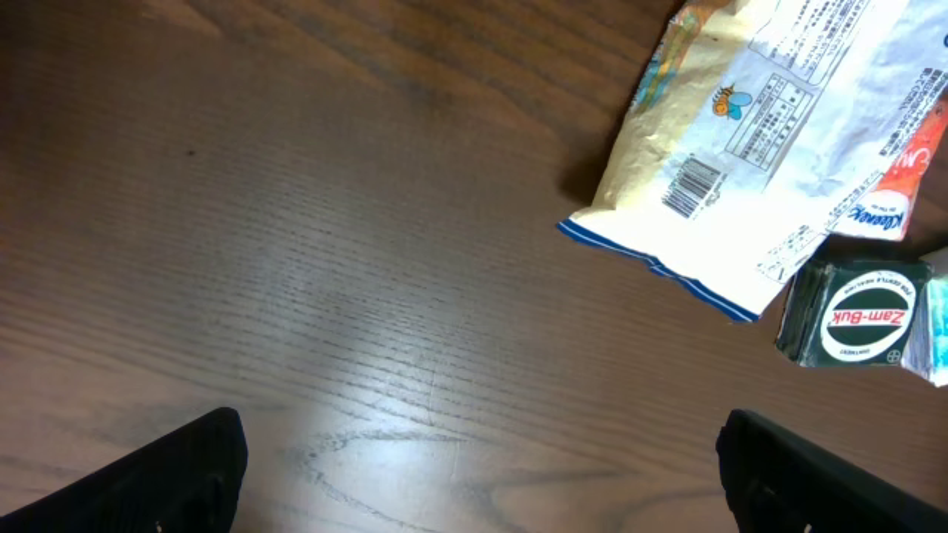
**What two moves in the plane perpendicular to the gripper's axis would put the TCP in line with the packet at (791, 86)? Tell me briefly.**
Go 13.5 cm right and 5.2 cm up.

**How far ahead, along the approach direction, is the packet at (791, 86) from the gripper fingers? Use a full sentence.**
The axial distance from the jaws to the packet at (791, 86) is 14.8 cm.

